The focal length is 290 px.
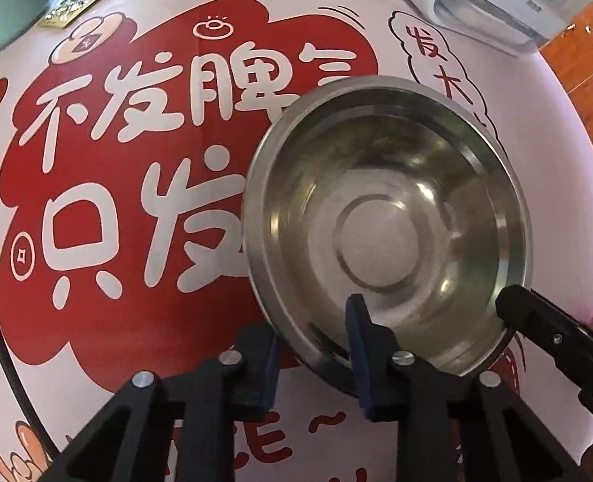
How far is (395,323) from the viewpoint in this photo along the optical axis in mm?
149

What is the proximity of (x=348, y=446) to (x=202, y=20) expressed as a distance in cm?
32.0

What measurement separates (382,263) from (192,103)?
151 mm

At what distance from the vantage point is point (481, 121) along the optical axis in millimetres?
209

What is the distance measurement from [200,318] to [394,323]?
0.339 ft

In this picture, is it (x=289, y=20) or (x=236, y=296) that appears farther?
(x=289, y=20)

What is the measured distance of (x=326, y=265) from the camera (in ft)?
0.50

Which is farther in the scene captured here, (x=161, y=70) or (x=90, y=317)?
(x=161, y=70)

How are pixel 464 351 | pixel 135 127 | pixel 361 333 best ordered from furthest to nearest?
pixel 135 127 → pixel 464 351 → pixel 361 333

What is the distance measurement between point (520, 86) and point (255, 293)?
16.20 inches

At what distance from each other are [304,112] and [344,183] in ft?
0.18

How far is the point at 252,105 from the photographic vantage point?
0.17 meters

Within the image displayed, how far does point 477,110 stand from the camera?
212 millimetres

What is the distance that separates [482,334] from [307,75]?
0.646ft

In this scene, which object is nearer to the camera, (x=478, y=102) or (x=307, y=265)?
(x=307, y=265)

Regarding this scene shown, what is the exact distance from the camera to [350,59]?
0.19 m

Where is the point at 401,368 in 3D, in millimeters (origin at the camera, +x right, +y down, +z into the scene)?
(29, 36, 72)

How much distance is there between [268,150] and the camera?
0.11 m

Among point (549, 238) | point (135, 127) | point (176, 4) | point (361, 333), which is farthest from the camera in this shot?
point (549, 238)

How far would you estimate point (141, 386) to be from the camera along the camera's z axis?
65mm

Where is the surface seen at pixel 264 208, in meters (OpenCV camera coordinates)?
(-0.012, -0.012, 0.104)

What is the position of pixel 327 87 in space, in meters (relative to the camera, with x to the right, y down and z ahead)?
(0.013, -0.069, 0.117)

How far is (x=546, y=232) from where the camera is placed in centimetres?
19.9
